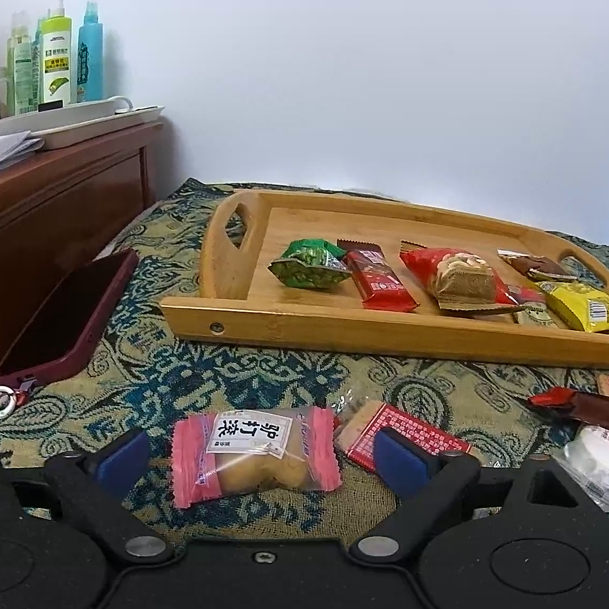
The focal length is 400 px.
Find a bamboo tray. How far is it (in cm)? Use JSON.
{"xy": [373, 333], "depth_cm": 21.1}
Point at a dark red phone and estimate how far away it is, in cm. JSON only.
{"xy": [64, 319], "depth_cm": 25.9}
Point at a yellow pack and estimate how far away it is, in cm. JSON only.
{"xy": [591, 306], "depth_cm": 22.5}
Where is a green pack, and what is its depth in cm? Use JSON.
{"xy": [311, 265], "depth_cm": 24.3}
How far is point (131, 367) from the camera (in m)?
0.220
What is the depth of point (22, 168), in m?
0.256
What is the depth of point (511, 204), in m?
0.575
